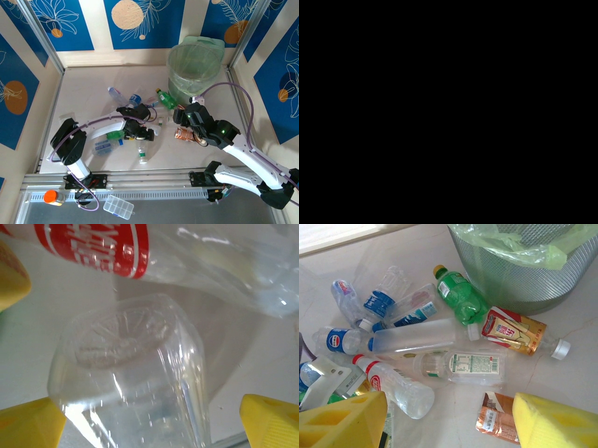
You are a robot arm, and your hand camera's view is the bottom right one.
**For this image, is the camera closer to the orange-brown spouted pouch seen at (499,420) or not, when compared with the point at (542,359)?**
yep

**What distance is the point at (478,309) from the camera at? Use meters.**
0.327

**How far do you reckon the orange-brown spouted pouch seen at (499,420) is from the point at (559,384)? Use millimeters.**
124

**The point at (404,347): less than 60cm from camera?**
yep

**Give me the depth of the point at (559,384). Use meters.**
0.288

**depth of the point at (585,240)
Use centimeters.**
17.9

